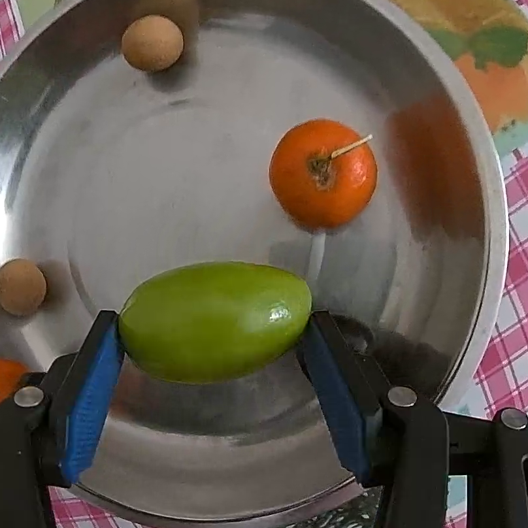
true width of the green fruit located at (203, 321) ... 35 millimetres.
the steel bowl z distance from camera ... 179 millimetres.
the green fruit located at (203, 321) long side ... 56 millimetres.
